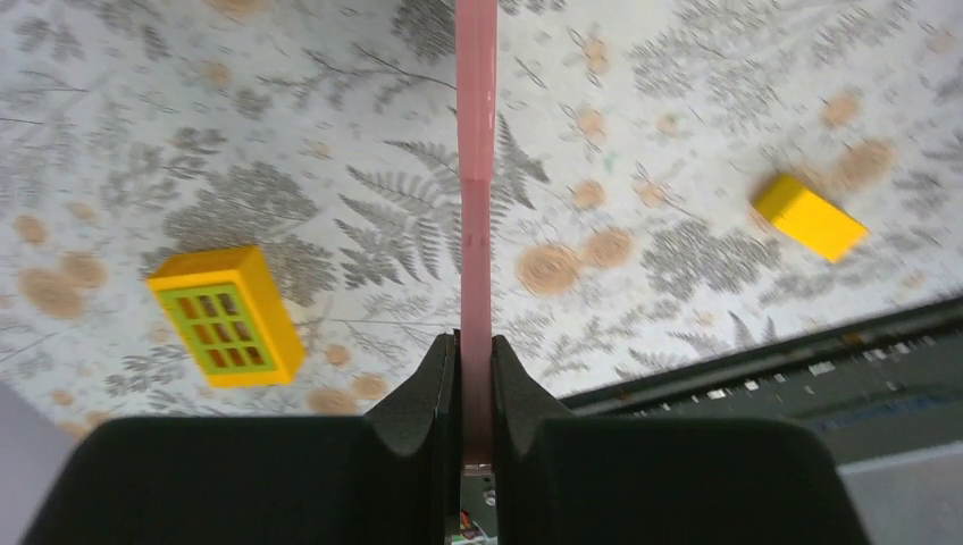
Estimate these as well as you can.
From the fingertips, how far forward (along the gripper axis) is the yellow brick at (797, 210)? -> Around 11.7 cm.
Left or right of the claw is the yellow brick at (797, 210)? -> Right.
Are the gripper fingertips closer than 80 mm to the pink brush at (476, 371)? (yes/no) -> Yes.
